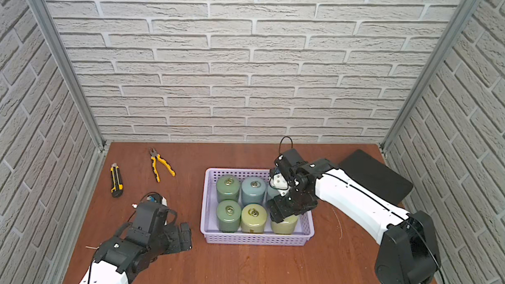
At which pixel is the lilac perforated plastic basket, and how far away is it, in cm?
(236, 211), 92.9 cm
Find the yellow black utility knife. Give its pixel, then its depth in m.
(117, 188), 1.068 m
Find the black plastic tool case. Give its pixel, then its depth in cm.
(379, 174), 107.1 cm
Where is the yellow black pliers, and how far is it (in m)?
(155, 156), 1.163 m
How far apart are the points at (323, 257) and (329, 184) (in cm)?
41.0
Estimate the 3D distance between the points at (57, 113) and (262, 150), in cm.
74.0
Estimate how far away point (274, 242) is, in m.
0.929
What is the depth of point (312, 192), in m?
0.654
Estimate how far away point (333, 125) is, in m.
1.200
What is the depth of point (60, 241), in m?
1.000
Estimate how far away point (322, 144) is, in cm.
124.6
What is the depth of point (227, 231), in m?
0.981
